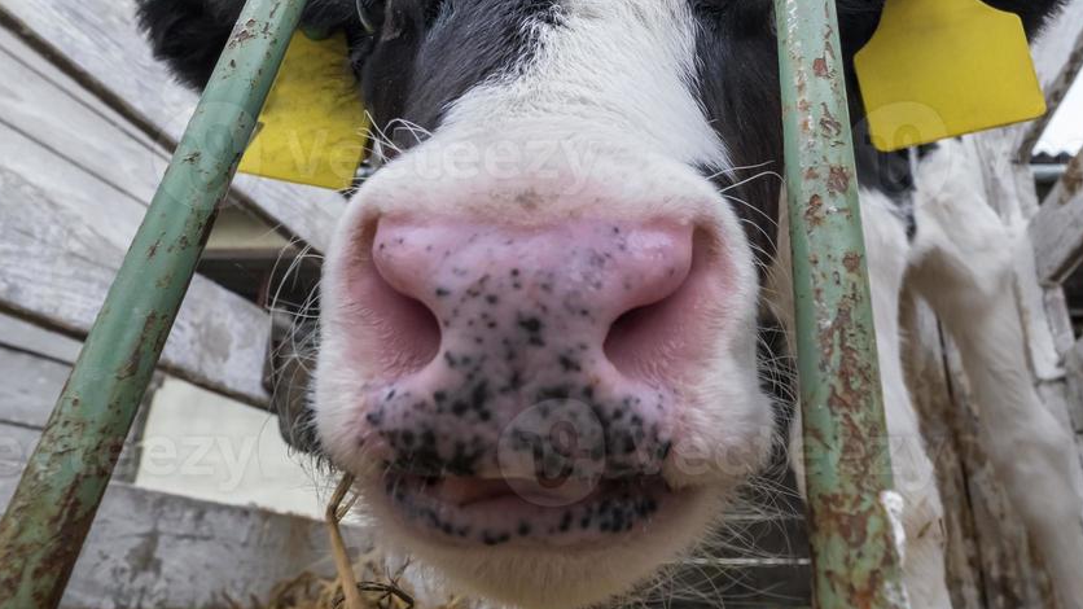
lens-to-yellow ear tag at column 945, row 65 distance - 33.9 cm
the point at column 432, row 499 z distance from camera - 19.7 cm
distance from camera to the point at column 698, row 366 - 19.5 cm
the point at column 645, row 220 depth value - 19.4 cm
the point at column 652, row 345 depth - 19.5 cm
